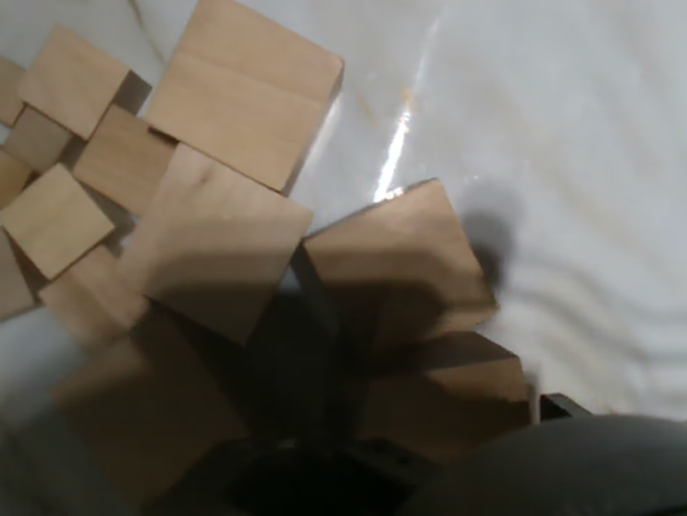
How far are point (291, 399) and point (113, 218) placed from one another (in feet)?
0.321

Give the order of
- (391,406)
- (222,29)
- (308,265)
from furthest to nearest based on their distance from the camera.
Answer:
1. (308,265)
2. (222,29)
3. (391,406)

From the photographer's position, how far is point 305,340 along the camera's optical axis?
25.9 cm

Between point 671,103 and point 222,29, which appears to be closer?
point 222,29

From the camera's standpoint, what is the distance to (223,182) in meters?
0.208

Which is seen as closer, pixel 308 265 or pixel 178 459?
pixel 178 459

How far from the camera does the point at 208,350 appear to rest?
0.219m

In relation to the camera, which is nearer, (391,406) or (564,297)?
(391,406)

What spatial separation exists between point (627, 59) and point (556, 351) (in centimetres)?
11.9

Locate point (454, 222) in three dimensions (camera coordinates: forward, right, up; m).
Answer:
(0.212, 0.036, 0.011)

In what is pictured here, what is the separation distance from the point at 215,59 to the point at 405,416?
0.124 metres

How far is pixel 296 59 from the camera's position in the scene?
206 millimetres

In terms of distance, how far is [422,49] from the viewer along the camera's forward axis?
10.09 inches

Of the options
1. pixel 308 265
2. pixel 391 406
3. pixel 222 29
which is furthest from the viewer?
pixel 308 265

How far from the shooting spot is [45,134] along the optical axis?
0.757 ft

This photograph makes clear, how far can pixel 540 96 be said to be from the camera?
0.259 meters

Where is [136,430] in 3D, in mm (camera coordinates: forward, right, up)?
(211, -68, -56)

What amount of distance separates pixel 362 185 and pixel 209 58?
0.081 meters

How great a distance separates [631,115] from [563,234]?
5.4 cm

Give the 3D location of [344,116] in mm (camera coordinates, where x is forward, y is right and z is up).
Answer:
(257, 0, 56)

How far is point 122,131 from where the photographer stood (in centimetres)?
22.3

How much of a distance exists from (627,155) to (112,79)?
19.8 cm

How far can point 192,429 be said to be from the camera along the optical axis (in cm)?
21.1
